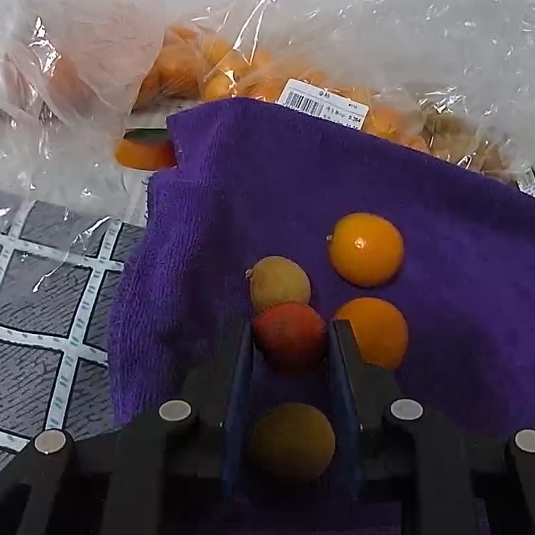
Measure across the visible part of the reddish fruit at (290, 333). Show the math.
Real size ~ 1.9 cm
Endpoints: (287, 303), (294, 366)
Size in the image = sqrt((294 - 287)**2 + (366 - 303)**2) = 63 px
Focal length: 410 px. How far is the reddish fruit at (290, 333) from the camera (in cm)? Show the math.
Depth = focal length * real size / size in the image = 410 * 1.9 / 63 = 12.4 cm
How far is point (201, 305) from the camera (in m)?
0.133
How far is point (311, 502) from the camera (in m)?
0.113
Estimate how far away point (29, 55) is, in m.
0.170
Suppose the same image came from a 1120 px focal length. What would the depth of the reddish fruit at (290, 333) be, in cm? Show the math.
Depth = focal length * real size / size in the image = 1120 * 1.9 / 63 = 33.8 cm
